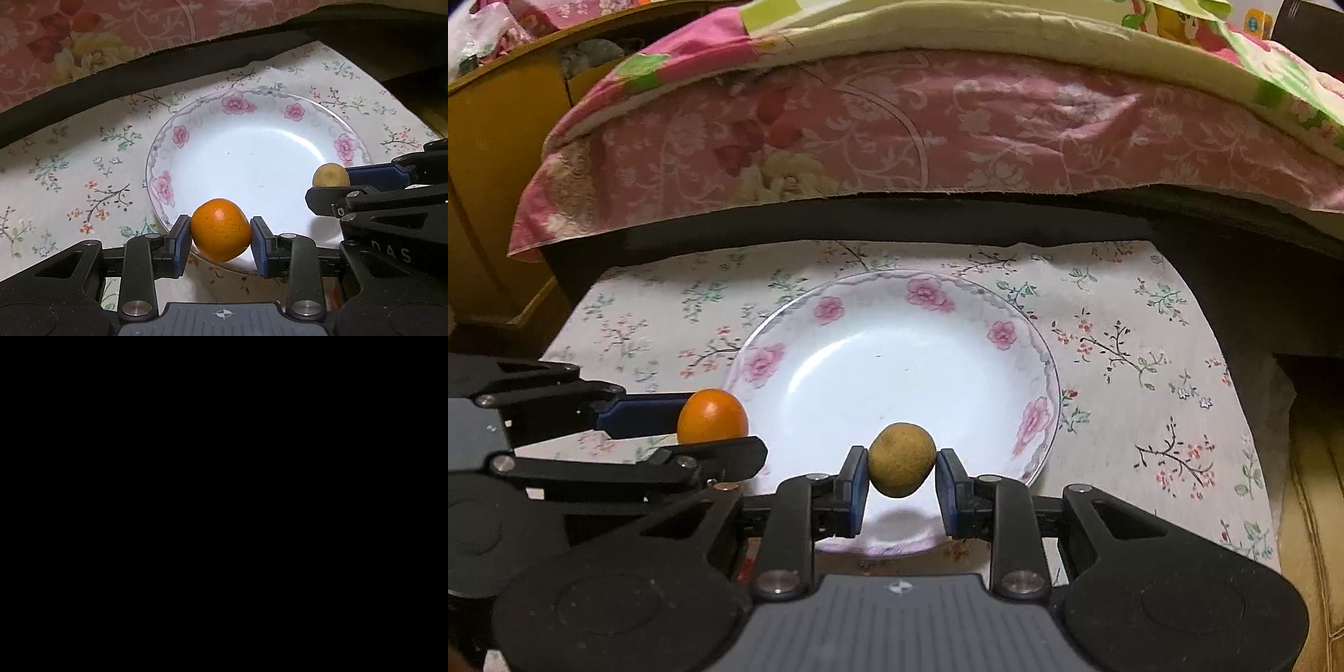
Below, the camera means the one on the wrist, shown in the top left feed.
The orange fruit @ <220, 229> — how wide is it in reality in cm? Answer in JSON.
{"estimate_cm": 3.0}

How far from the white floral cloth @ <32, 189> is the yellow-brown fruit @ <330, 175> in cm? Answer in JSON.
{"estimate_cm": 25.9}

How far is the orange fruit @ <220, 229> from me, looking through this camera in cm? Answer in JSON.
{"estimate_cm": 13.7}

For this image, determine the depth of the white floral cloth @ <32, 189>. (Unit: cm) Answer in JSON.
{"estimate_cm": 23.2}

